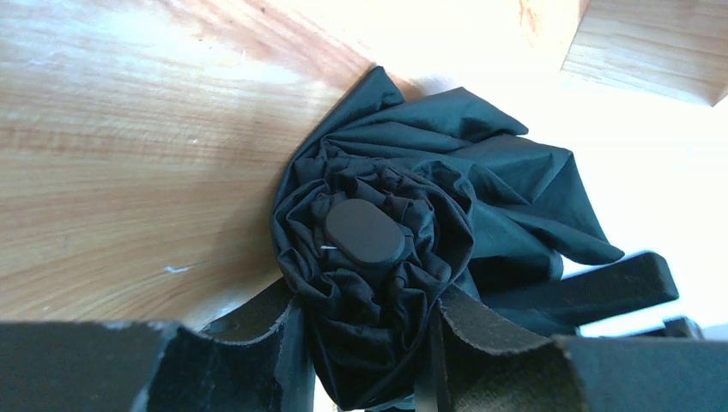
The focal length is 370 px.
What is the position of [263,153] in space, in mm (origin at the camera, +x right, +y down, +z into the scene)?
(-31, -16, 108)

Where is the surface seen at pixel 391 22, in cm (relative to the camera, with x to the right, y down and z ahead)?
(0.8, -7.0, 13.8)

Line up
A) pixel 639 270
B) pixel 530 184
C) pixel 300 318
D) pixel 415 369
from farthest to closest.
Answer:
pixel 530 184 → pixel 639 270 → pixel 415 369 → pixel 300 318

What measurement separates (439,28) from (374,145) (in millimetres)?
77

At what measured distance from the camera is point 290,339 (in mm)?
74

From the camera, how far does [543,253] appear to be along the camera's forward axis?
177mm

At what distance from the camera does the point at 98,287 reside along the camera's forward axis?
0.265ft

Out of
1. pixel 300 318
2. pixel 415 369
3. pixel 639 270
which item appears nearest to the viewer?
pixel 300 318

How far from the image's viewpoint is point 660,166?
51.9cm

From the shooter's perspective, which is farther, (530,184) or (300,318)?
(530,184)

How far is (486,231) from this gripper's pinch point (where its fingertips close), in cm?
5.4

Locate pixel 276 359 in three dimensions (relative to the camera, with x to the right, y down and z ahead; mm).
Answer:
(-16, 26, 64)

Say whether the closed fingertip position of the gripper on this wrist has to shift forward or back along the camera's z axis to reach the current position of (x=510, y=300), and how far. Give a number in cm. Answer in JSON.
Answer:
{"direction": "forward", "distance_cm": 3.1}

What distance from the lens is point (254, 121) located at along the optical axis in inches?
3.96

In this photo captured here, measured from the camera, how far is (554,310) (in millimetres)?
170

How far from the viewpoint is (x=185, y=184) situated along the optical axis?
9.0 centimetres

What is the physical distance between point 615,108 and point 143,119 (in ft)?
2.085

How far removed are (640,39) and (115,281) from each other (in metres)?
0.693

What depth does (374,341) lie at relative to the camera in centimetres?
10.1

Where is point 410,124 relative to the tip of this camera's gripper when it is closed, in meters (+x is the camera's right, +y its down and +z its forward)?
(0.018, -0.054, 0.009)

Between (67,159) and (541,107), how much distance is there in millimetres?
604

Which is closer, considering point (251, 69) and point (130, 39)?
point (130, 39)

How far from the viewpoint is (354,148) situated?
0.134 meters

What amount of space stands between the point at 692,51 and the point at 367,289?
642mm

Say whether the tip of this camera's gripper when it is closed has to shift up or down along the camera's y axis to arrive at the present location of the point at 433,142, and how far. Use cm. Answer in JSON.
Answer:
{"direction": "up", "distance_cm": 4.6}

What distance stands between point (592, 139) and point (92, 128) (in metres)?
0.623
